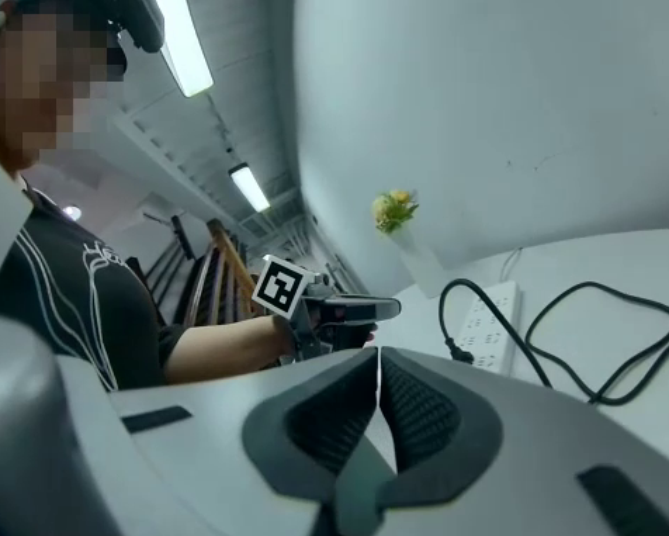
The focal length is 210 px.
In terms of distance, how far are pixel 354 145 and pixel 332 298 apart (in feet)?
3.115

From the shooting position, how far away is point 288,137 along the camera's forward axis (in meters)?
2.024

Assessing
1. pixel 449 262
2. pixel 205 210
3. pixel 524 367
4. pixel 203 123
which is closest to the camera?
pixel 524 367

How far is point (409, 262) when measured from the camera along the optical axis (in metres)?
0.583

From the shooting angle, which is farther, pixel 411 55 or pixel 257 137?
pixel 257 137

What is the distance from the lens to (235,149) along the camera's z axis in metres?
2.013

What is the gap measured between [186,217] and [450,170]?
4.590m

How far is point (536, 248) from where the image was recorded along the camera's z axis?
36.3cm

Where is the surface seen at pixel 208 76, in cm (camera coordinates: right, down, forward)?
(-77.0, -102.5, 87.0)

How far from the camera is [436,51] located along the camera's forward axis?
31.9 centimetres

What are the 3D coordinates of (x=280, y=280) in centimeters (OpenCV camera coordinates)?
(-7.0, 1.7, 27.7)

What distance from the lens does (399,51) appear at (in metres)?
0.402

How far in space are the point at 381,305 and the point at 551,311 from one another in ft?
0.869

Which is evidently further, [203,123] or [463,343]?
[203,123]

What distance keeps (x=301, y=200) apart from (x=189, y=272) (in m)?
2.476

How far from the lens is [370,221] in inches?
53.77

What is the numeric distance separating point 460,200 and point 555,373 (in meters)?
0.554

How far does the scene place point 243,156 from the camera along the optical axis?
219.8 centimetres

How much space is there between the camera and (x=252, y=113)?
167.0 centimetres

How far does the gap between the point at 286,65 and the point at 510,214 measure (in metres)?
1.635

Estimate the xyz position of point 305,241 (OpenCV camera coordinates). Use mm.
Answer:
(-581, -526, 4258)

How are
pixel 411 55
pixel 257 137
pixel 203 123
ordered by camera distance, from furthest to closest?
pixel 257 137
pixel 203 123
pixel 411 55

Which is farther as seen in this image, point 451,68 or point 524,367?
point 451,68
